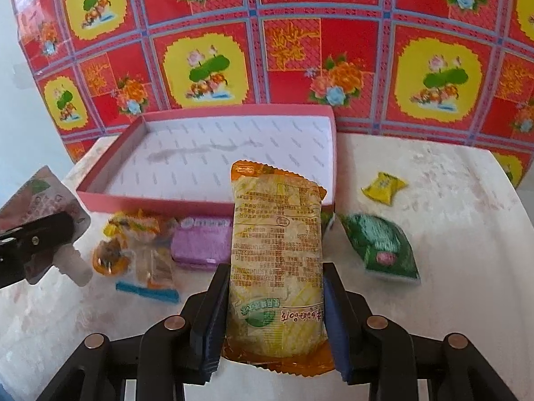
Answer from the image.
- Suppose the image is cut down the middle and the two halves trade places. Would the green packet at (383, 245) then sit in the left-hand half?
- yes
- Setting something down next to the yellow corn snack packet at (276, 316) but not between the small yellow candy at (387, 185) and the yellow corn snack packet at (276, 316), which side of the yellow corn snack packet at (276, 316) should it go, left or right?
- left
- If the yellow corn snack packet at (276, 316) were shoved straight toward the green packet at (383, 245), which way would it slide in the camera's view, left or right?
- right
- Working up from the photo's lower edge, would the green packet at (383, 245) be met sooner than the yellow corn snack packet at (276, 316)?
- no
